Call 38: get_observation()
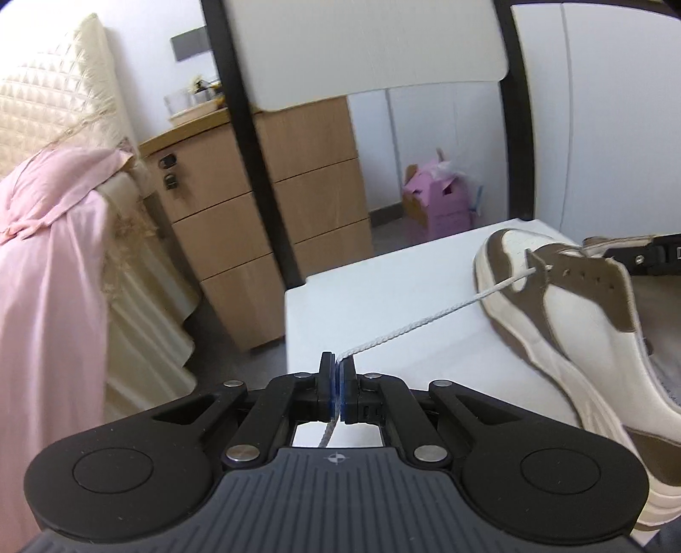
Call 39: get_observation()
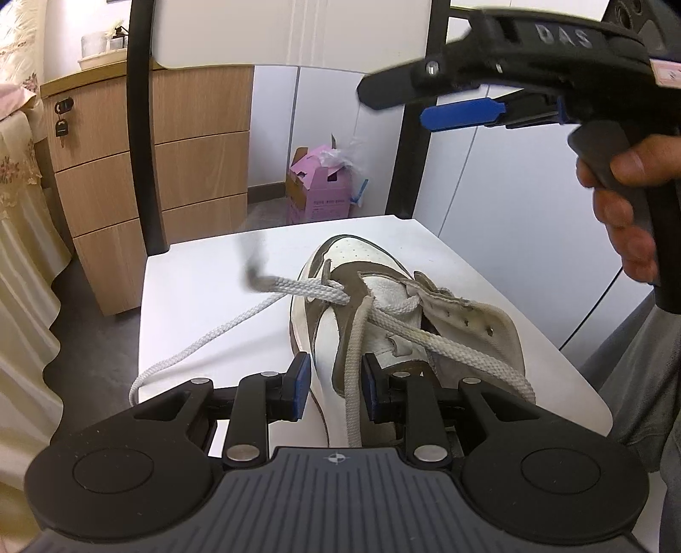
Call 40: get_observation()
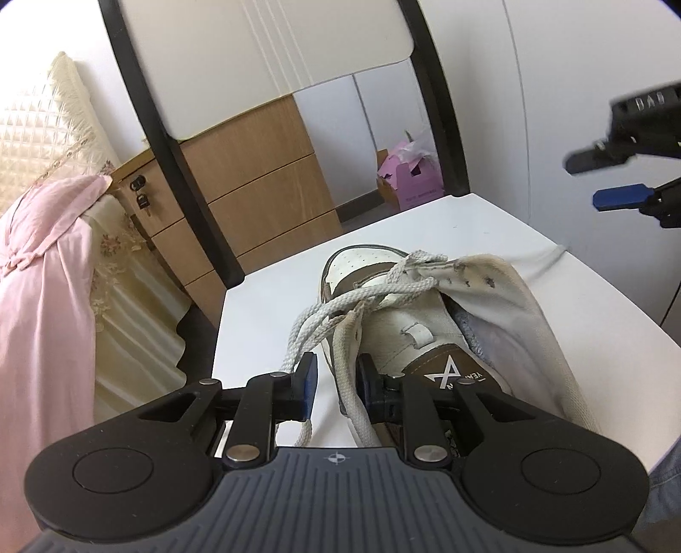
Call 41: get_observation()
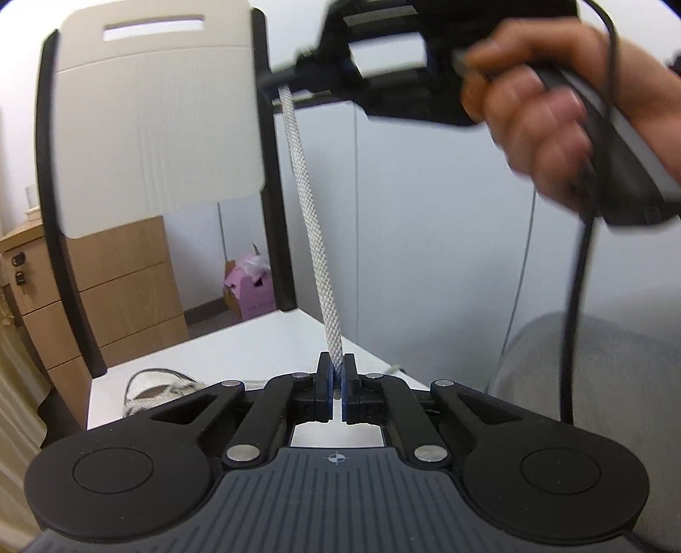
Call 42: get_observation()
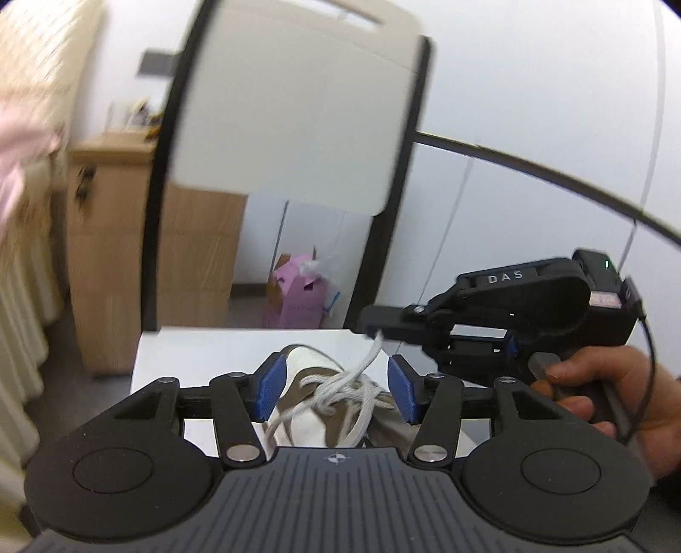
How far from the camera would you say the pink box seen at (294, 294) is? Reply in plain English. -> Around 35.6 inches.
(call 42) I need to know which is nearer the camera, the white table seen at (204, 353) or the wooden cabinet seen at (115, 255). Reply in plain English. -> The white table is nearer the lens.
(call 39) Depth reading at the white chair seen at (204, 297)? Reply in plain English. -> Close to 10.4 inches.
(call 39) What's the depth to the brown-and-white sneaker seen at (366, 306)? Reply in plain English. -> Approximately 6.2 inches.
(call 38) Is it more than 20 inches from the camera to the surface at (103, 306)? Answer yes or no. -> no
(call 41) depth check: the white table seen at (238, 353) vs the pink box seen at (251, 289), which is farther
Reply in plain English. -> The pink box is further.
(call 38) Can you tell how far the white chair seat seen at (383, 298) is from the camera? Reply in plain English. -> Around 12.2 inches.
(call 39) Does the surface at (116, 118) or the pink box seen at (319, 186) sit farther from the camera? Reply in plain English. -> The pink box seen at (319, 186), I'd say.
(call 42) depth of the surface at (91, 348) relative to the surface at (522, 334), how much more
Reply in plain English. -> Depth difference is 16.5 inches.
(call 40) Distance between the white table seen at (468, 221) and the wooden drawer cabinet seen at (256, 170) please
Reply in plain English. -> About 18.1 inches.
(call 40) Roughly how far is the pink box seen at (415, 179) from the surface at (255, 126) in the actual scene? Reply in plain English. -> Close to 16.7 inches.
